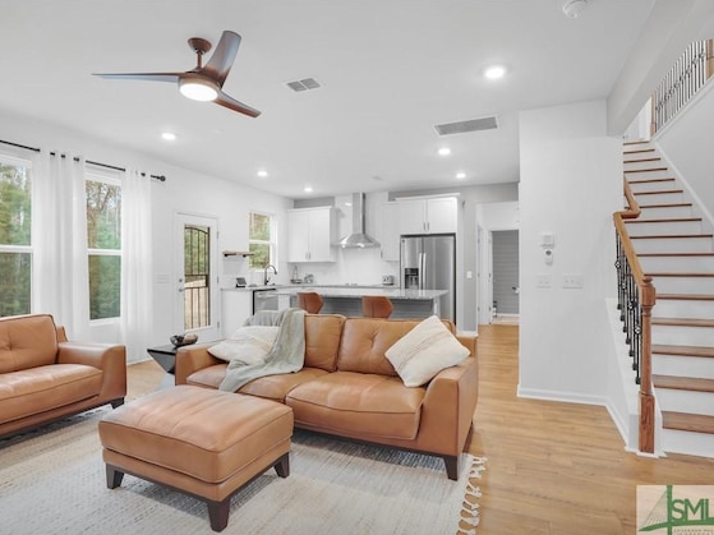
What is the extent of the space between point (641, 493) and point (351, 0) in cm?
310

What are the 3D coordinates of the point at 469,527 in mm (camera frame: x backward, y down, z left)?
(-1829, 1216, -525)

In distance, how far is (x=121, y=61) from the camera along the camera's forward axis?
112 inches

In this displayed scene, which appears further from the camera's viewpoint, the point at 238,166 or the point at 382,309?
the point at 238,166

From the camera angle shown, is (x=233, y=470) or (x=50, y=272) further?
(x=50, y=272)

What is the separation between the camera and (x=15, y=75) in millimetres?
3054

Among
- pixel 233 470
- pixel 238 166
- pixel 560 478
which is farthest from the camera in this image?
pixel 238 166

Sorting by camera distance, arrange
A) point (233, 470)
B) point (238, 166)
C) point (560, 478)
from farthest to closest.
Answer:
point (238, 166) → point (560, 478) → point (233, 470)

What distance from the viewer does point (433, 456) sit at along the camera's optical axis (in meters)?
2.29

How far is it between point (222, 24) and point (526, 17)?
1827 millimetres

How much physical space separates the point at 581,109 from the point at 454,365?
2616 millimetres

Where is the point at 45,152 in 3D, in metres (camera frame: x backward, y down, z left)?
(-4.07, -1.18, 3.21)

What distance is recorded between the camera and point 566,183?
11.4ft

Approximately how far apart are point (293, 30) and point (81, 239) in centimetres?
346

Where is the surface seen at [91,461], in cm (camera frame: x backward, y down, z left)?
(-247, 121, 166)

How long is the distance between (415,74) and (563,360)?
2.76 m

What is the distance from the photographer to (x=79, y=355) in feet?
10.7

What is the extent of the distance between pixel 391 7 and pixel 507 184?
16.8 feet

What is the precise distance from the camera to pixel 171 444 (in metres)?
1.89

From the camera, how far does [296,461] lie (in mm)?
2449

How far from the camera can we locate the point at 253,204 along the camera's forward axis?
7184 mm

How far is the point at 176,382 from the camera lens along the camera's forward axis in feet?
10.1
